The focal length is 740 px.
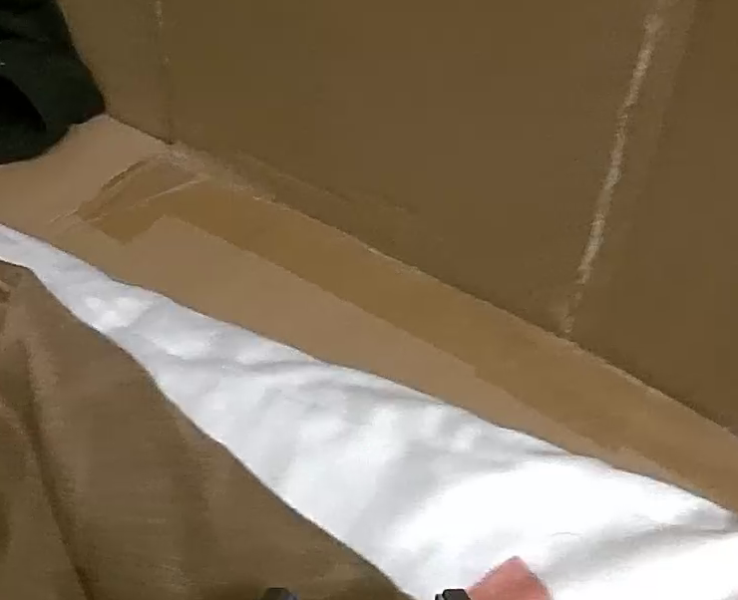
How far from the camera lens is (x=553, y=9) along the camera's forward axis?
8.01 inches

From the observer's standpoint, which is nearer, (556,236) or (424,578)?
(424,578)

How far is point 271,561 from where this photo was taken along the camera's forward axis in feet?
0.572

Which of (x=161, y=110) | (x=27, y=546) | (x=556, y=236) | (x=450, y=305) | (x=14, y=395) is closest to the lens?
(x=27, y=546)

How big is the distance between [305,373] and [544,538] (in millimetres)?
97

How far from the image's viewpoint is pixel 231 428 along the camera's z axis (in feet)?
0.755

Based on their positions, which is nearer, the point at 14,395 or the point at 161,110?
the point at 14,395

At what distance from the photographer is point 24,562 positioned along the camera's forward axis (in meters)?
0.184

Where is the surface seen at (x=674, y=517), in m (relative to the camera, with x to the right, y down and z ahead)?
(0.094, 0.064, 0.206)

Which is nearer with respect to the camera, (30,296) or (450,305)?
(30,296)

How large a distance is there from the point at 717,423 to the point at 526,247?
9.7 cm

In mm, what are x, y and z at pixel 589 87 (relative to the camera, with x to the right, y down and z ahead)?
(65, -66, 212)

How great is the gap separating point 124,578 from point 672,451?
0.616ft

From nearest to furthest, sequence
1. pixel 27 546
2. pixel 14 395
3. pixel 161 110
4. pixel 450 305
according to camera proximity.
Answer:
1. pixel 27 546
2. pixel 14 395
3. pixel 450 305
4. pixel 161 110

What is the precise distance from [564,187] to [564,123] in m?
0.024

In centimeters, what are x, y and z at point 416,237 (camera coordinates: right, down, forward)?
(1.9, -2.5, 29.8)

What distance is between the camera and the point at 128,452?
0.194m

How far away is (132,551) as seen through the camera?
17.7cm

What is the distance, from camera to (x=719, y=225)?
20.9 cm

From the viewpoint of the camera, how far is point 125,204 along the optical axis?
33.8 cm

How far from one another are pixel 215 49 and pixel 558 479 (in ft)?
0.735

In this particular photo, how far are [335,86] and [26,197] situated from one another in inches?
6.67

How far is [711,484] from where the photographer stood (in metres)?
0.237
